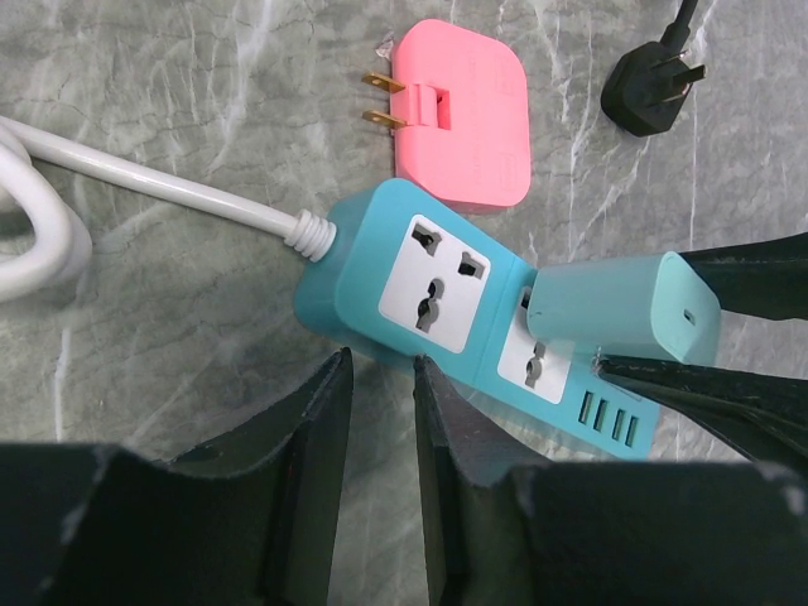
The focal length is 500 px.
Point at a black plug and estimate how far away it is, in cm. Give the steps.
Location: (649, 85)
Opposite edges: (622, 128), (689, 28)
Span in the image = sqrt((689 - 622)^2 + (128 - 28)^2) = 120 px
Real span ≈ 5.6 cm
Depth = focal length * real span / span in the image = 500 * 5.6 / 120 = 23.3 cm
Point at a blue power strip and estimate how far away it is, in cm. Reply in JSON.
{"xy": [351, 297], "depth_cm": 13.5}
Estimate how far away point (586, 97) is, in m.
0.241
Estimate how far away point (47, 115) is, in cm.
12.7
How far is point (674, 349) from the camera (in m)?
0.134
